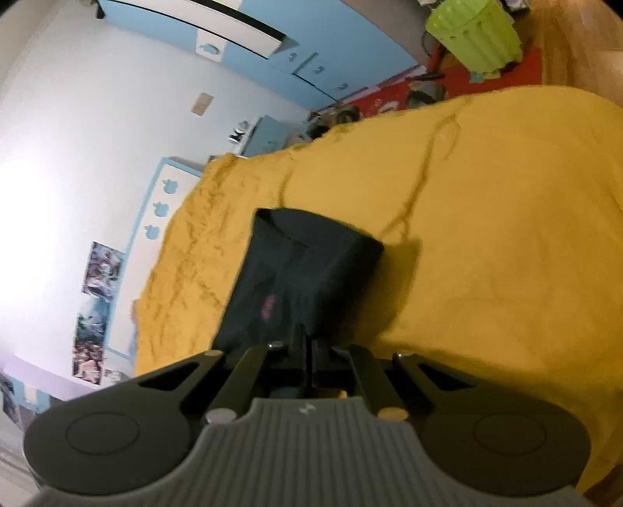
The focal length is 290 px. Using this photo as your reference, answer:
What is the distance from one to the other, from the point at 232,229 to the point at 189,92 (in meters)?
1.705

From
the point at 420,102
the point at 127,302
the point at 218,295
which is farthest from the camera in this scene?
the point at 127,302

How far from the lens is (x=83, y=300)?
1.854 m

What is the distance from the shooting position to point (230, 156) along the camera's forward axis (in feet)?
4.455

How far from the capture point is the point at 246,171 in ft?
3.048

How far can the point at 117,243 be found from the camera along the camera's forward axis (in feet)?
6.118

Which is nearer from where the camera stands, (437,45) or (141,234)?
(437,45)

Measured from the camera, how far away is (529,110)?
115mm

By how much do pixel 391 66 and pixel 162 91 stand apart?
159.7 cm

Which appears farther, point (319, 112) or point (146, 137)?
point (319, 112)

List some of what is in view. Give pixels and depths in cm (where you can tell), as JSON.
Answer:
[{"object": "black pants", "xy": [304, 273]}, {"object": "green ribbed bin", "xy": [474, 37], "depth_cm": 68.9}, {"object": "red rug", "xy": [529, 70]}]

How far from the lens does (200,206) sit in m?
1.409

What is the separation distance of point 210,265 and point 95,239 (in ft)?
5.505

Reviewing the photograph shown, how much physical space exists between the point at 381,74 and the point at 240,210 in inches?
46.26

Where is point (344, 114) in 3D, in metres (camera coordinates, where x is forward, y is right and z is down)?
(1.624, 0.200, -0.904)

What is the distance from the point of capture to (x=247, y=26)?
3.704 ft

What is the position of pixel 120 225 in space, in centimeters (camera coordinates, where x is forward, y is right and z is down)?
(184.4, -142.1, -27.9)

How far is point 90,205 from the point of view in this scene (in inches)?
67.28
